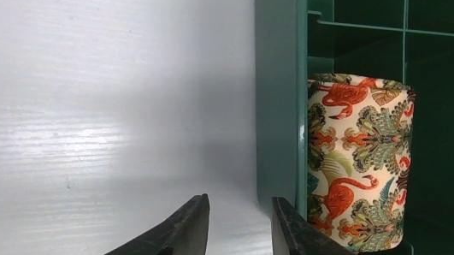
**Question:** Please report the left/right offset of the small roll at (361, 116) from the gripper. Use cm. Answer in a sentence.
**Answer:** With respect to the gripper tips, the lateral displacement of the small roll at (361, 116) is 4.9 centimetres right.

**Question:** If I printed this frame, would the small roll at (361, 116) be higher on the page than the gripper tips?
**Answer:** Yes.

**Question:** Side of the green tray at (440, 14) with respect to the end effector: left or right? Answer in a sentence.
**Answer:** To line up with the green tray at (440, 14), the gripper must shift right.

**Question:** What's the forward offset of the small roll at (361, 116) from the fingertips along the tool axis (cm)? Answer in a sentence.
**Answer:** Only counting the approach direction, the small roll at (361, 116) is forward of the fingertip plane by 1.7 centimetres.

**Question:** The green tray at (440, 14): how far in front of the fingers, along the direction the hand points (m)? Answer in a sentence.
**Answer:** Only counting the approach direction, the green tray at (440, 14) is forward of the fingertip plane by 0.123 metres.

